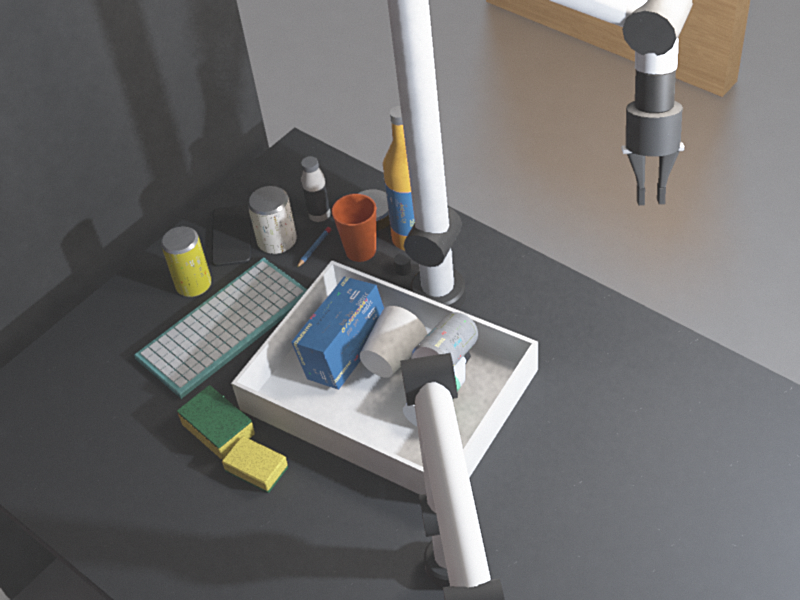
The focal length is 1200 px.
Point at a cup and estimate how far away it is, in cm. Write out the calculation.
Position in the image: (356, 225)
Edge pixels: (353, 194), (353, 260)
Size in the image = 260 - 194 = 66 px
True size ~ 12.0 cm
Depth = focal length * true size / size in the image = 1200 * 12.0 / 66 = 218.2 cm
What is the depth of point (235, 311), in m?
2.128
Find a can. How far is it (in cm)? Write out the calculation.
Position in the image: (449, 338)
Edge pixels: (432, 330), (461, 357)
Size in the image = sqrt((461 - 432)**2 + (357 - 330)**2) = 40 px
True size ~ 6.3 cm
Depth = focal length * true size / size in the image = 1200 * 6.3 / 40 = 189.0 cm
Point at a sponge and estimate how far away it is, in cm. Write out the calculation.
Position in the image: (255, 464)
Edge pixels: (230, 451), (280, 477)
Size in the image = sqrt((280 - 230)**2 + (477 - 451)**2) = 56 px
True size ~ 9.1 cm
Depth = focal length * true size / size in the image = 1200 * 9.1 / 56 = 195.0 cm
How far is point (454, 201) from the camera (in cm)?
329.5
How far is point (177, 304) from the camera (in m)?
2.171
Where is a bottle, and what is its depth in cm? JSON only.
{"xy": [314, 190], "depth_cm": 221.6}
